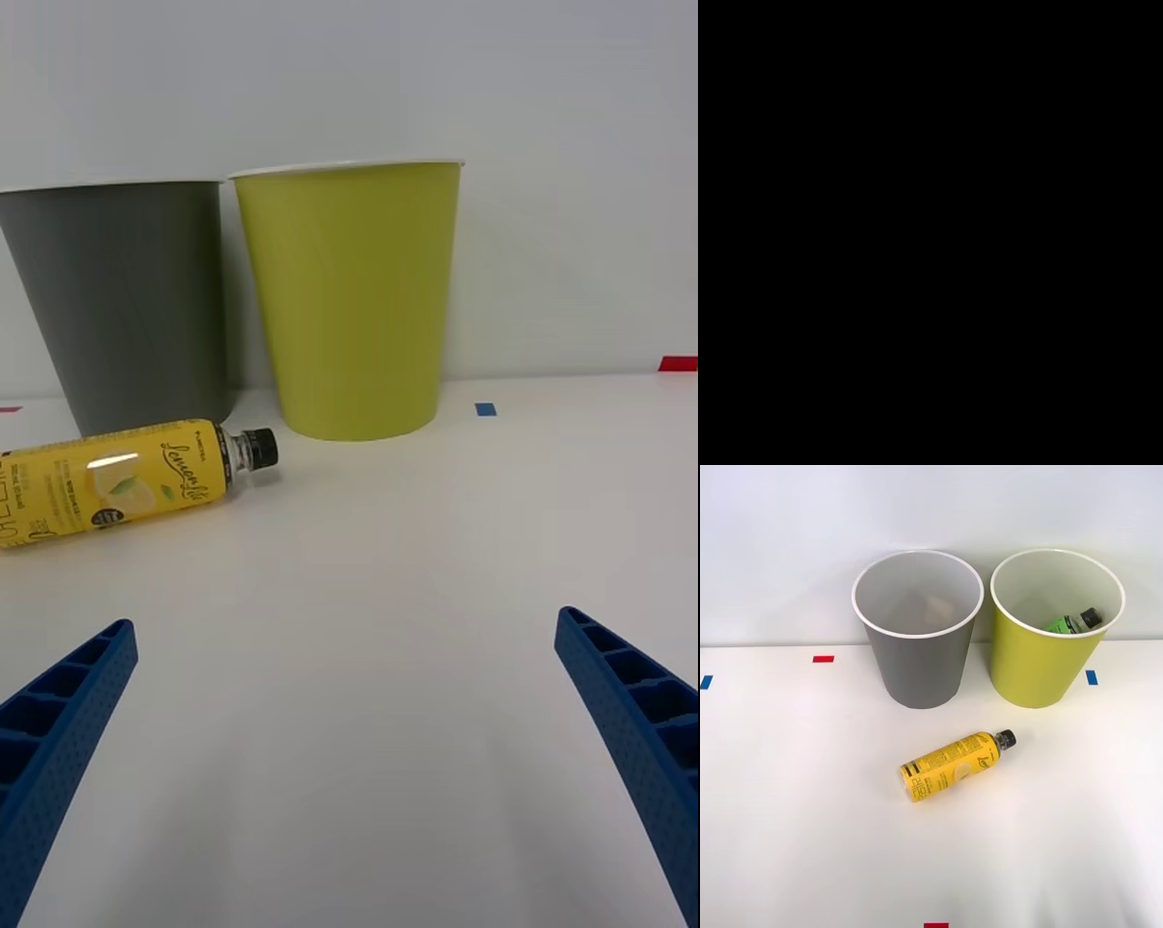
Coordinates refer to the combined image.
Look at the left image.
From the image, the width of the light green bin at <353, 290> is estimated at 168 mm.
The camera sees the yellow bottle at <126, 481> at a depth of 383 mm.
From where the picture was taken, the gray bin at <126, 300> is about 478 mm away.
